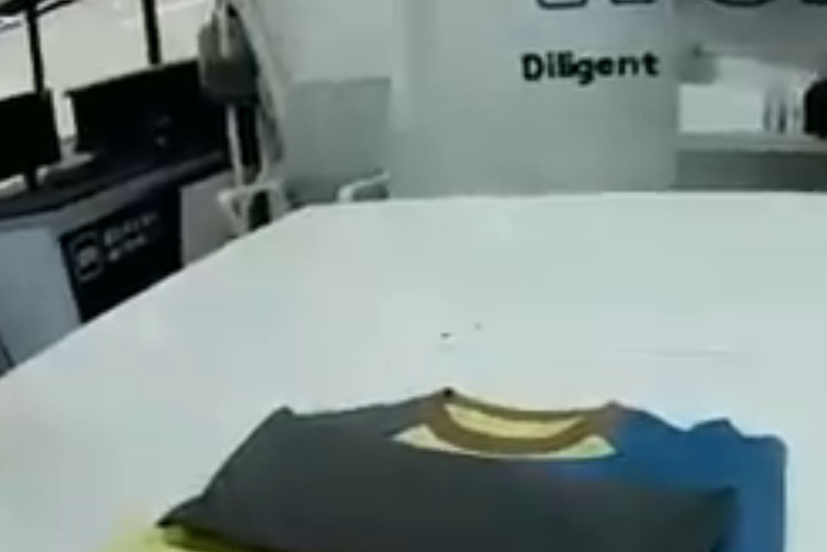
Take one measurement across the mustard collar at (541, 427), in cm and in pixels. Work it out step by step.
Actual span ≈ 12.9 cm
Edges: (420, 417), (611, 434)
Span in the image = sqrt((611 - 420)^2 + (434 - 417)^2) = 192 px
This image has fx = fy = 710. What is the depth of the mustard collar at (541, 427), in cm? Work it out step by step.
Depth = focal length * actual span / span in the image = 710 * 12.9 / 192 = 47.7 cm
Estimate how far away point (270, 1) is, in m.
2.49
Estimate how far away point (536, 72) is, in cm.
263.1
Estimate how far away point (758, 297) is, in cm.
64.7
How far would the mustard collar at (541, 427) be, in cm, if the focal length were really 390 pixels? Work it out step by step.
Depth = focal length * actual span / span in the image = 390 * 12.9 / 192 = 26.2 cm
